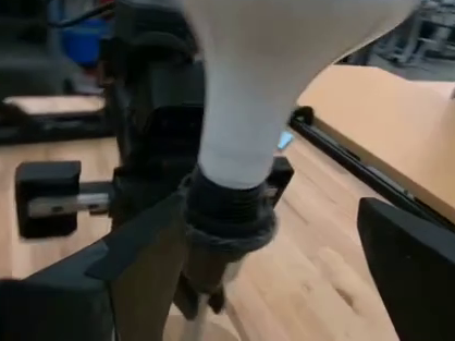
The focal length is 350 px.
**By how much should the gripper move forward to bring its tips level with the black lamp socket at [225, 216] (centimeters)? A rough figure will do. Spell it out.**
Four centimetres.

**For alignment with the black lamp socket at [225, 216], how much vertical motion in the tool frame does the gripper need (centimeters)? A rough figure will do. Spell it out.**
Three centimetres down.

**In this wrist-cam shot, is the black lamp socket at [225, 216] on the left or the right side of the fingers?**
Left.

